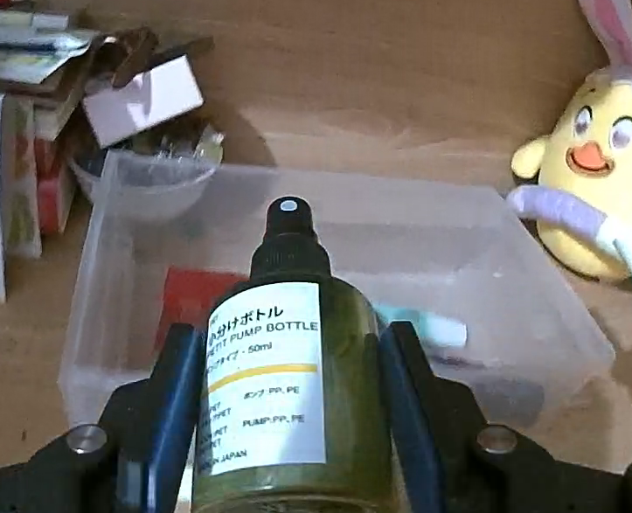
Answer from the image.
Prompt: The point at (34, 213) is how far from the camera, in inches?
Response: 11.9

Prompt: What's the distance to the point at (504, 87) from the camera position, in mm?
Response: 445

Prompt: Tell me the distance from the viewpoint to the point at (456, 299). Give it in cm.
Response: 37.2

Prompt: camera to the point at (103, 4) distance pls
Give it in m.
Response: 0.331

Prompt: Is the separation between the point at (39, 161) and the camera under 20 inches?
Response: yes

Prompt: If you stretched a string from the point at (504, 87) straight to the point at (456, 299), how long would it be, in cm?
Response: 20.6

